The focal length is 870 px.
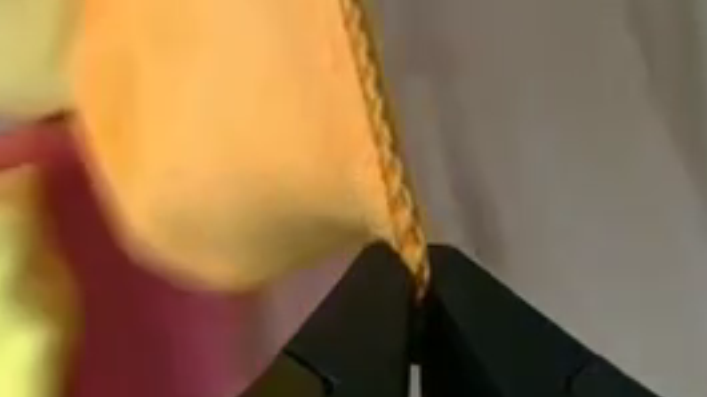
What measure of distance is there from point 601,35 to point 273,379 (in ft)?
1.137

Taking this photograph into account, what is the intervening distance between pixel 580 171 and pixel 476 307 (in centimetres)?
31.1

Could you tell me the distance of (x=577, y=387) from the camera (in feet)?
0.228

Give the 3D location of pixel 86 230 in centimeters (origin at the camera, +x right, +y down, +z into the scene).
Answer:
(-11.9, 1.4, 38.7)

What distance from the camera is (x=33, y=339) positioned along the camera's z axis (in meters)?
0.342

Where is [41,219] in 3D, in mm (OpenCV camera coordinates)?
(-136, 9, 376)

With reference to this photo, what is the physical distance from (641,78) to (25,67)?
273 mm

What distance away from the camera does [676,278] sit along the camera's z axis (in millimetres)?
380

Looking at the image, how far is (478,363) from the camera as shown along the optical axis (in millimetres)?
75

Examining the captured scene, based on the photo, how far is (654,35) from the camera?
1.258 ft

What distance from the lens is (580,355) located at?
7.5 centimetres

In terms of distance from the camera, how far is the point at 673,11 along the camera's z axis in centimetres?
38.3

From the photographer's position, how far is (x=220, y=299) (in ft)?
1.261

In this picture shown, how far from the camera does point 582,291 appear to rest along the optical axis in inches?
15.00

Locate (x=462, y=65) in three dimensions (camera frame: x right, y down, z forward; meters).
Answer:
(0.049, -0.060, 0.386)

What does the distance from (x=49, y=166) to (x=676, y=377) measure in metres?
0.290

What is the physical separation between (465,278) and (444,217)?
0.292 meters

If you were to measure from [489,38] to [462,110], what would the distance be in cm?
3.5
